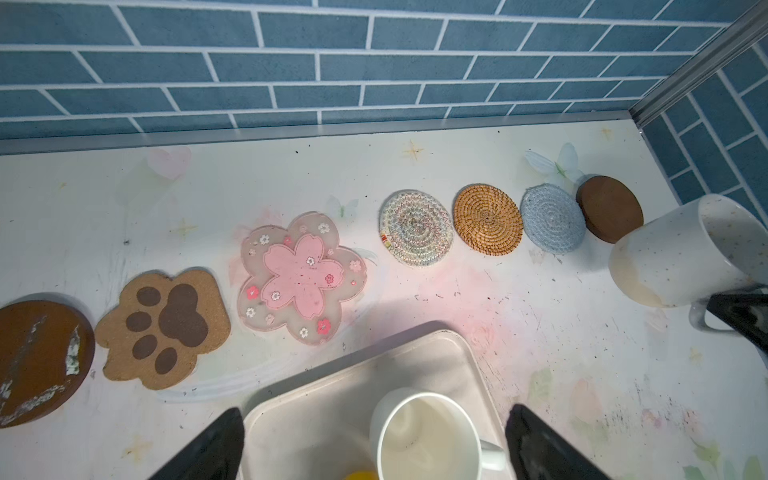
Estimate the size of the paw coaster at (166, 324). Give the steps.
Physical size ≈ 11.8 cm
Edges: (149, 273), (175, 384)
Apparent size = sqrt((175 - 149)^2 + (384 - 273)^2) = 114 px
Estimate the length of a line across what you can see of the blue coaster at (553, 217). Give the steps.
Physical size ≈ 10.9 cm
Edges: (542, 184), (563, 253)
Apparent size = sqrt((563 - 542)^2 + (253 - 184)^2) = 72 px
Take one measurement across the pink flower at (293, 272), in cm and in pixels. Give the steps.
Physical size ≈ 9.3 cm
Edges: (264, 264), (338, 285)
Apparent size = sqrt((338 - 264)^2 + (285 - 264)^2) = 77 px
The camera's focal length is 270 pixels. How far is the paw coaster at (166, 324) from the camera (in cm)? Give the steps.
Distance = focal length * physical size / apparent size = 270 * 11.8 / 114 = 27.9 cm
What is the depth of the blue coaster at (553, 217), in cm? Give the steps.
Distance = focal length * physical size / apparent size = 270 * 10.9 / 72 = 40.9 cm
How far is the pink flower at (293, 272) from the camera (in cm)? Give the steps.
Distance = focal length * physical size / apparent size = 270 * 9.3 / 77 = 32.6 cm
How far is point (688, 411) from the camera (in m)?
0.37
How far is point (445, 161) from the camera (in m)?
0.42
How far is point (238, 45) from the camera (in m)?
0.30
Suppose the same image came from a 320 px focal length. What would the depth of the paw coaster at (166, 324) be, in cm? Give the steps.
Distance = focal length * physical size / apparent size = 320 * 11.8 / 114 = 33.1 cm
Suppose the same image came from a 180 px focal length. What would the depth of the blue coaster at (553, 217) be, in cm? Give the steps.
Distance = focal length * physical size / apparent size = 180 * 10.9 / 72 = 27.2 cm
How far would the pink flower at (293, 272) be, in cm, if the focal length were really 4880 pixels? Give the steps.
Distance = focal length * physical size / apparent size = 4880 * 9.3 / 77 = 589.4 cm
